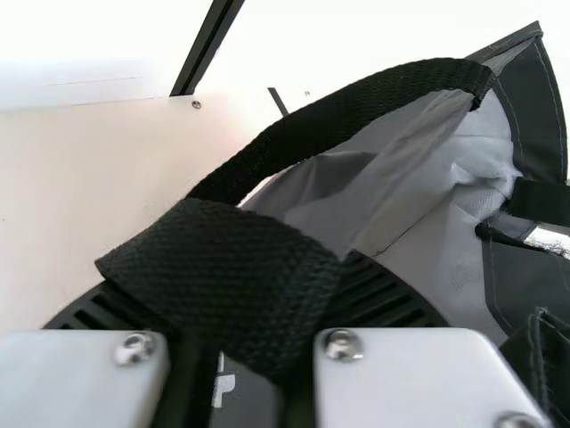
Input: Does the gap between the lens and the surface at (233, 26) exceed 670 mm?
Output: no
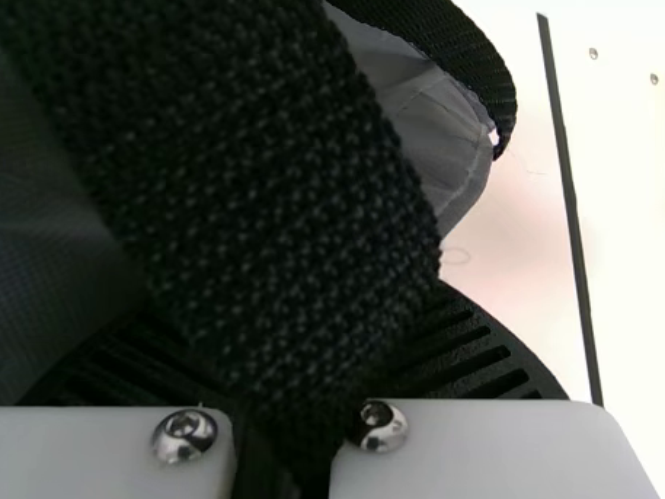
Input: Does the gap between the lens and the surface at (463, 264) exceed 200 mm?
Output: yes
